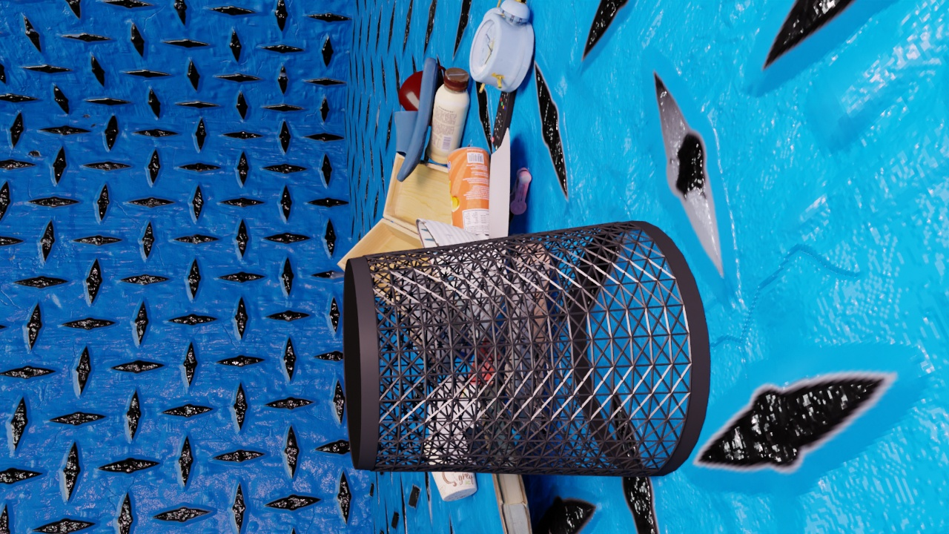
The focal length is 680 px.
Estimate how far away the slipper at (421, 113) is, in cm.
113.9
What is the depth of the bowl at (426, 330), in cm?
85.4
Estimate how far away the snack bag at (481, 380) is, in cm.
93.2
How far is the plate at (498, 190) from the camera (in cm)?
86.0
